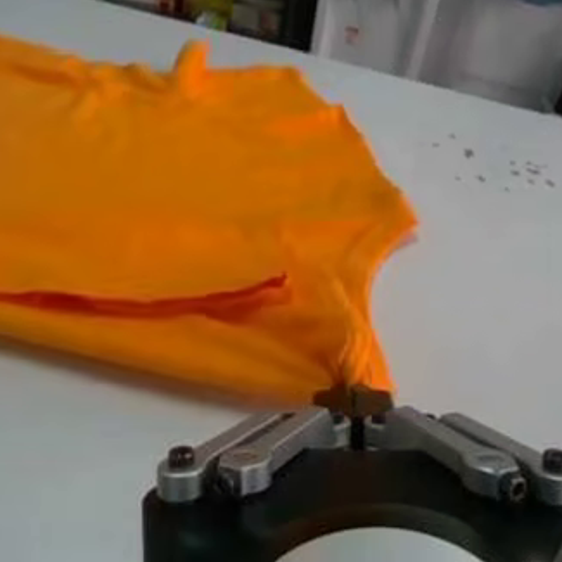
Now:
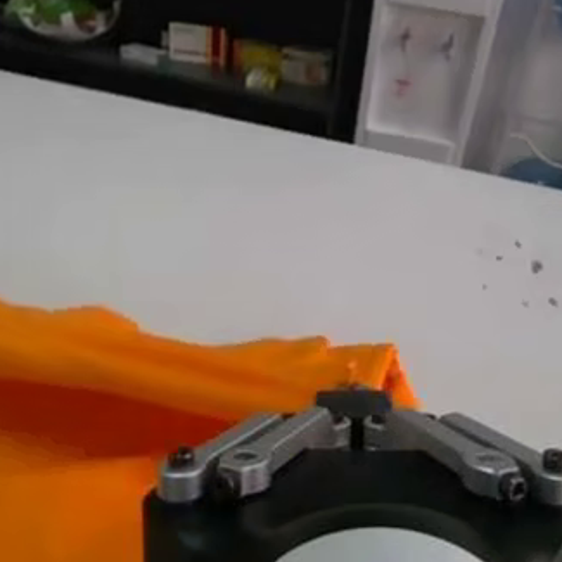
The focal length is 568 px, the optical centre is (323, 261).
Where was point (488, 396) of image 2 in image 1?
[424, 240]
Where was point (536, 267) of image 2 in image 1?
[471, 155]
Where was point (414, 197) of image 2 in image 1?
[362, 97]
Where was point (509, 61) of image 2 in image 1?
[456, 17]
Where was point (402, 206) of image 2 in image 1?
[351, 103]
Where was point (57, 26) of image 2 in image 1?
out of view
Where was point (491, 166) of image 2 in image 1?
hidden
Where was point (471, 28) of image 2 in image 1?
out of view
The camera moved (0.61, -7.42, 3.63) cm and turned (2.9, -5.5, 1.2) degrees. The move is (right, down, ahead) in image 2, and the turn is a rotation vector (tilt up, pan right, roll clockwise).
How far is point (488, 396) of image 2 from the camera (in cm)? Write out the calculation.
Match in image 1: (424, 240)
Lens distortion: small
With the camera's turn undone = (424, 240) rotated by (-2.9, 5.5, -1.2) degrees = (481, 266)
Disparity in y = 266 - 396 = -130 px
Pixels from centre = 266 - 261 = 5 px
Depth = (focal length * move down - pixels from centre * move ahead) / disparity = (568 * (-7.42) - 5 * 3.63) / (-130) = (-4214.56 - 18.15) / (-130) = -4232.71 / (-130) = 32.6 cm
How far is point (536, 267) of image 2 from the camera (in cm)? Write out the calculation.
Match in image 1: (471, 155)
Lens distortion: small
With the camera's turn undone = (471, 155) rotated by (-2.9, 5.5, -1.2) degrees = (527, 178)
Disparity in y = 178 - 267 = -89 px
Pixels from centre = 178 - 261 = -83 px
Depth = (focal length * move down - pixels from centre * move ahead) / disparity = (568 * (-7.42) - (-83) * 3.63) / (-89) = (-4214.56 - (-301.29)) / (-89) = -3913.27 / (-89) = 44.0 cm
